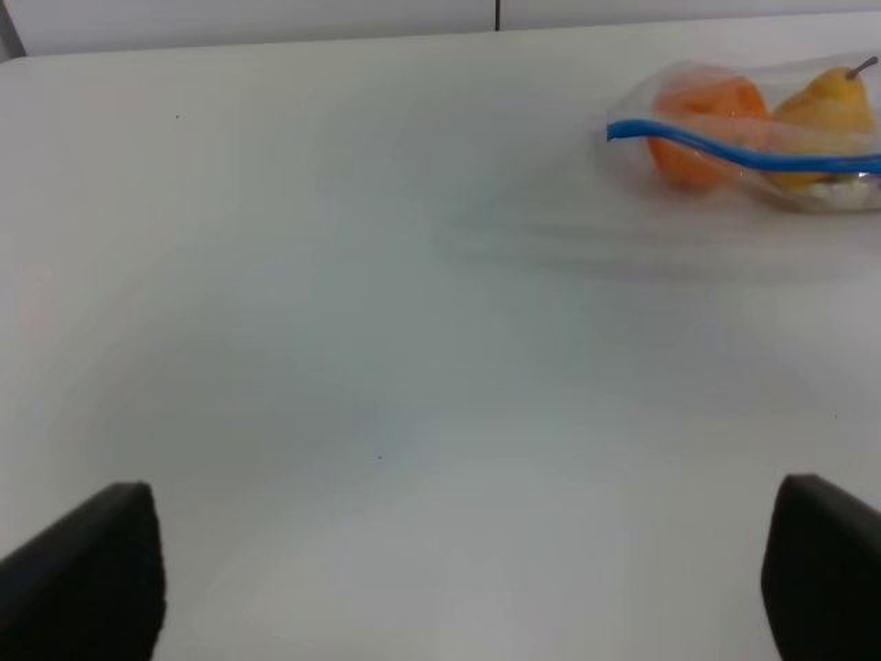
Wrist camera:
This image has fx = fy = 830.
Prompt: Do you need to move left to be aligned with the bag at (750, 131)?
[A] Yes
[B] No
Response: B

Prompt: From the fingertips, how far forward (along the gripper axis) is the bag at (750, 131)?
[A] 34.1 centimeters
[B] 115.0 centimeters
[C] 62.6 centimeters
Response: A

